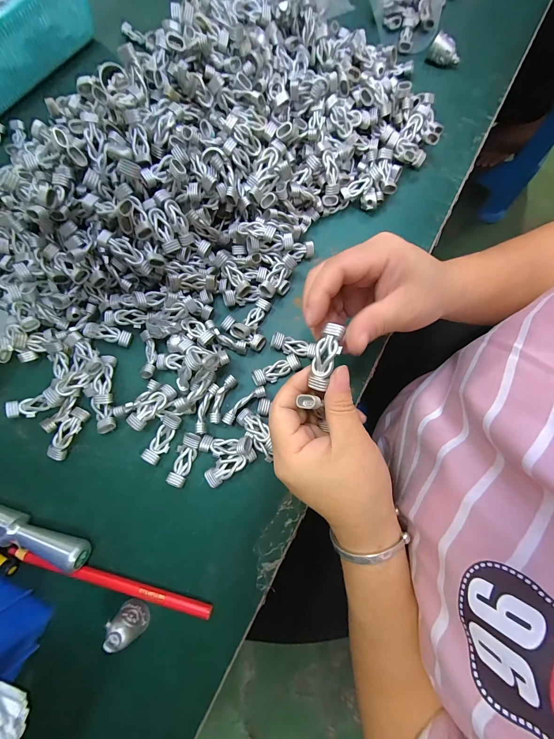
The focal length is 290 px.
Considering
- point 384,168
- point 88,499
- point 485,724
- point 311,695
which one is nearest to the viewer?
point 485,724

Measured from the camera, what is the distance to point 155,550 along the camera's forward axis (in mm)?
241

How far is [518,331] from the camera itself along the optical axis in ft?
0.691

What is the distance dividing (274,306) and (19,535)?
28.4 cm

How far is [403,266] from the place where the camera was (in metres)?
0.192

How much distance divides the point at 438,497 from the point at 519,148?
3.880 feet

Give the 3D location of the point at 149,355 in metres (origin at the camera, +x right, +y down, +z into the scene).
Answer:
(-0.120, -0.013, 0.275)

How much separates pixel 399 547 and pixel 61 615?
0.880 feet

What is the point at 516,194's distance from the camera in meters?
1.012

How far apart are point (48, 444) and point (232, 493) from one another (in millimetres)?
169

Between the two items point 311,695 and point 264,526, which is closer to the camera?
point 264,526

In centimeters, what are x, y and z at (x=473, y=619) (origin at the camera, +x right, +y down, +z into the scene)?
(9.4, 12.0, 14.0)

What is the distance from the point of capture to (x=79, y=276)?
26.1cm

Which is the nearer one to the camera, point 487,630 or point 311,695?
point 487,630

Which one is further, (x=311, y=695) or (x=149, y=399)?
(x=311, y=695)

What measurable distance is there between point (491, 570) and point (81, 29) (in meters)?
0.652

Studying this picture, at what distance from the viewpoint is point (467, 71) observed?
1.141 feet

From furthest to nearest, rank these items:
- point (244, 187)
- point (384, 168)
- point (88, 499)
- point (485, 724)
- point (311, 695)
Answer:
1. point (311, 695)
2. point (384, 168)
3. point (244, 187)
4. point (88, 499)
5. point (485, 724)

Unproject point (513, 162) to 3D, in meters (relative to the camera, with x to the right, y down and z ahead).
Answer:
(0.741, -0.648, 0.914)

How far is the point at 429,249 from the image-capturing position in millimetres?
305

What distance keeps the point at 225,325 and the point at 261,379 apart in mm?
63

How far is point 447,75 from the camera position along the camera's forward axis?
0.353 meters

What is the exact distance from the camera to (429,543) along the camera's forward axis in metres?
0.177
